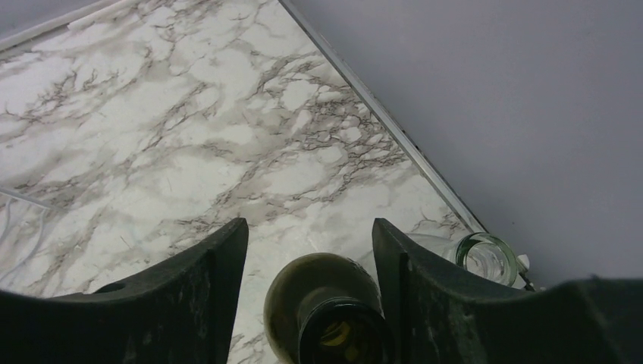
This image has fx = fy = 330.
### How far from point (85, 79) is point (61, 271), in cm? Answer in JSON.
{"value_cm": 26.1}

### What is the Euclidean distance between point (254, 28) and point (318, 98), in cm? Answer in JSON.
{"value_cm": 15.6}

### What distance is point (61, 271) from the camera at, in cm? Answer in JSON.
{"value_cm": 36.8}

### Find which of point (85, 79) and point (68, 339) lies farther from the camera. Answer in JSON.
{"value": "point (85, 79)"}

### distance camera point (133, 302)
(in cm) Answer in JSON.
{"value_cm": 6.1}

### I'd like the distance from the camera to point (318, 98). (in cm) Answer in JSON.
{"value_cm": 46.7}

### Which is farther out, point (509, 76) or point (254, 28)? Answer in JSON.
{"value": "point (254, 28)"}

